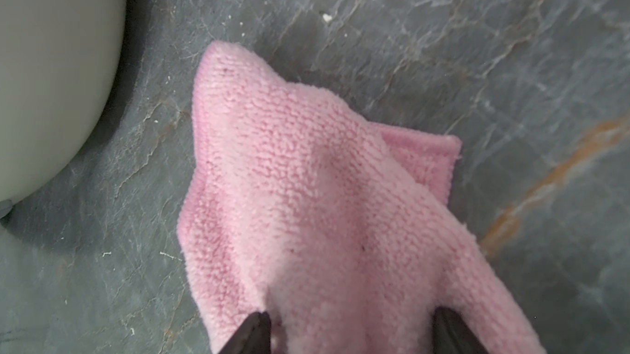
Prompt: How far do I need to slide sideways to line up with the pink terry cloth at (322, 236) (centimeters)? Roughly is fine. Just the number. Use signs: + is right.
Response: -1

